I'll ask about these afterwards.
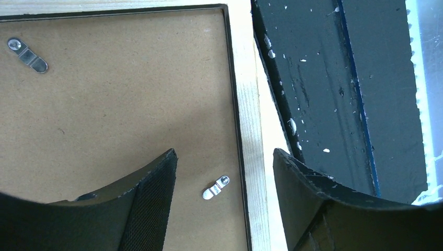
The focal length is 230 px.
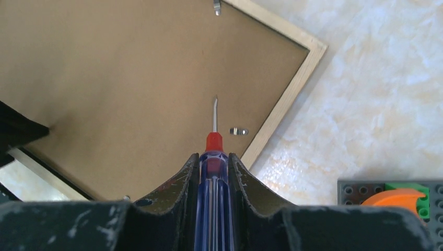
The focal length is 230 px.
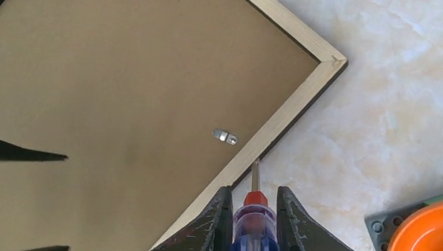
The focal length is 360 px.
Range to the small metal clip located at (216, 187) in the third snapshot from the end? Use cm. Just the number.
17.1
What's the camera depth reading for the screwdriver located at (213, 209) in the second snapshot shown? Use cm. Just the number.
11.5
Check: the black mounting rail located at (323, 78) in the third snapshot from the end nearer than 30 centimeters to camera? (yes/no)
Yes.
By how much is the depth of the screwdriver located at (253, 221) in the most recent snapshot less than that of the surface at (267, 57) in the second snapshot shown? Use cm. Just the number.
13.5
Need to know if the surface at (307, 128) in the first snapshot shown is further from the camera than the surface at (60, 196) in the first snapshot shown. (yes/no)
Yes.
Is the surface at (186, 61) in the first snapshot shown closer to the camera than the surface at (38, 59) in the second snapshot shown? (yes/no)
Yes.
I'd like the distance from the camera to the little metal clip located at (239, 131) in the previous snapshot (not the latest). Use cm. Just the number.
28.1
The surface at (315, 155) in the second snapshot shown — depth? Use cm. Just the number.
27.4
